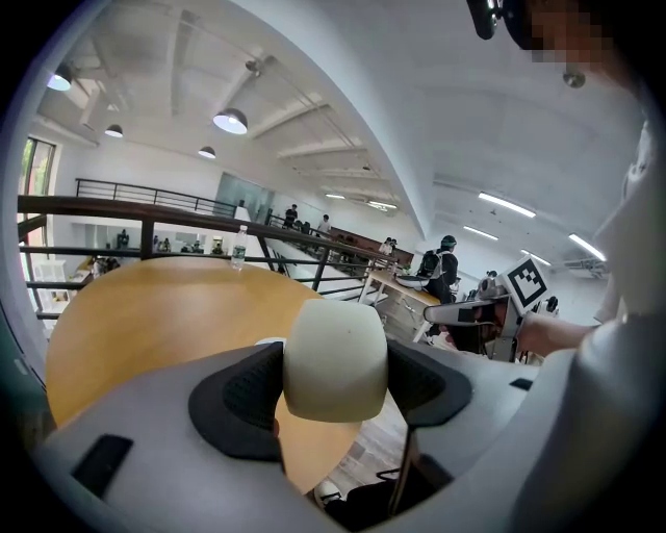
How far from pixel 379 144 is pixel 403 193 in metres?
1.308

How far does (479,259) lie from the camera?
4751 millimetres

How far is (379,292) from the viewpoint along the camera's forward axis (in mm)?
2920

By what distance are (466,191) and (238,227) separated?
502.6 centimetres

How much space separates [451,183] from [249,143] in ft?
22.284

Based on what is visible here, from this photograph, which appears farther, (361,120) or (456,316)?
(361,120)

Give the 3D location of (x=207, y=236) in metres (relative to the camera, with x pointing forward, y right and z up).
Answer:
(4.501, -4.306, 0.981)

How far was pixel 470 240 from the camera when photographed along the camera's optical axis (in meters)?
4.995

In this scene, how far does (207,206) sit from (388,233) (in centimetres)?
717.2

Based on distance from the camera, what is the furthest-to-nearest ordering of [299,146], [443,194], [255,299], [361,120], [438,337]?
[299,146], [443,194], [438,337], [361,120], [255,299]

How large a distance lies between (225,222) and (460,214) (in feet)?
22.549

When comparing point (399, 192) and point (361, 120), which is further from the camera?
point (399, 192)

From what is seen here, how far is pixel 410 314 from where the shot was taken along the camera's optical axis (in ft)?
10.465

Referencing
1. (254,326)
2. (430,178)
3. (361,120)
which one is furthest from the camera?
(430,178)

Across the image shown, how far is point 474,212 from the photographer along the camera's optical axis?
13.705 ft

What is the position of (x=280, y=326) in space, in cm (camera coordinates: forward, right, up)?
(47.2, -17.0, -19.6)

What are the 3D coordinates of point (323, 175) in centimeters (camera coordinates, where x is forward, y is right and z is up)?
(614.8, -44.0, 383.9)

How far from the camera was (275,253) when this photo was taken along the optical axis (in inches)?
228.19

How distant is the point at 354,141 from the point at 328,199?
14.609 ft

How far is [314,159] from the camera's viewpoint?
17.187ft

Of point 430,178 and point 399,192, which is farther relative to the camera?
point 430,178

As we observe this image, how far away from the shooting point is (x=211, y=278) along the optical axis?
1.866ft

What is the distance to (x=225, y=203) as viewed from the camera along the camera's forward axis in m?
5.097
